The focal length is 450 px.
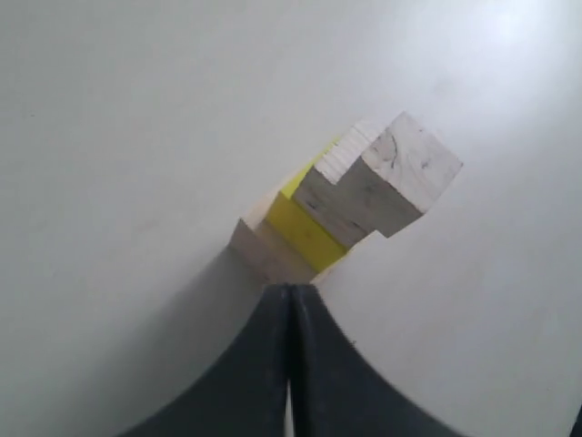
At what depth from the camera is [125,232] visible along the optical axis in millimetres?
389

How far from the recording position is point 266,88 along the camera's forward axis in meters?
0.476

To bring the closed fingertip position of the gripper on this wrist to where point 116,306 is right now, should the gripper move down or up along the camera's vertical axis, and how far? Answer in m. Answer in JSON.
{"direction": "down", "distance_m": 0.056}

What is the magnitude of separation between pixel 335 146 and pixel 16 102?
0.321 m

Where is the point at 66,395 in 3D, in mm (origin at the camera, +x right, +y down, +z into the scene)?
(-165, 146, 335)

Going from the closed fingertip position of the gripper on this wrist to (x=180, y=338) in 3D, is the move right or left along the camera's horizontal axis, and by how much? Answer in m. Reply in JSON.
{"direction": "left", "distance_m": 0.091}

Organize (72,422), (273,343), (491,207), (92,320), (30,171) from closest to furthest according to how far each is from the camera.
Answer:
(273,343), (72,422), (92,320), (30,171), (491,207)

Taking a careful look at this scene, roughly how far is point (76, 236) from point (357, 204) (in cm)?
25.9

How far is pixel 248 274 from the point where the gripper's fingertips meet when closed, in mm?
286

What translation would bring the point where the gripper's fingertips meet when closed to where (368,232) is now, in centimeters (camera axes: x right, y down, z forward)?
(4.2, -1.3, 12.9)

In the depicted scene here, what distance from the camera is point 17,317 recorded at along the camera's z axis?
13.66 inches

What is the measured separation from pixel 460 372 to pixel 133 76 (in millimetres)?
420

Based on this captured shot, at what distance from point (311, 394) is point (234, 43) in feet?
1.525

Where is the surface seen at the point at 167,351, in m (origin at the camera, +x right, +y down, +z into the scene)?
(-0.098, 0.124, 0.363)

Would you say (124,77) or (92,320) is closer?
(92,320)

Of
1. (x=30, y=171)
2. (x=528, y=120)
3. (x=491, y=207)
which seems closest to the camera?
(x=30, y=171)

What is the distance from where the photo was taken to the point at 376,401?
6.8cm

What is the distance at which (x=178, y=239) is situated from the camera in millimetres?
398

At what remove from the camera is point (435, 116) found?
1.698ft

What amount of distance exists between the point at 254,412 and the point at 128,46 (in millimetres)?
460

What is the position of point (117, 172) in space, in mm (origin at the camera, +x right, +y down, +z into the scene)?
(-155, -23, 407)

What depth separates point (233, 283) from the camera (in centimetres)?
39.5

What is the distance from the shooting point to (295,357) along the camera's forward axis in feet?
0.327

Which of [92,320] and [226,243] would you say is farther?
[226,243]

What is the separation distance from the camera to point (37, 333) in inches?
13.63

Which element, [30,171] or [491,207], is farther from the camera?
[491,207]

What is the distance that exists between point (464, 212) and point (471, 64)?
0.202 m
